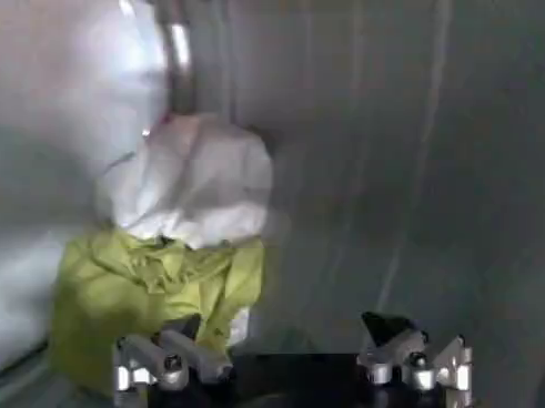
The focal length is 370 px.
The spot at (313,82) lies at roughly 318mm from the camera.
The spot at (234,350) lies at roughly 349mm from the camera.
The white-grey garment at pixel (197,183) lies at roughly 376mm from the camera.
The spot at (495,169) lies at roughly 217mm from the camera.
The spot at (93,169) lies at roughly 438mm from the camera.
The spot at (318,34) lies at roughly 299mm from the camera.
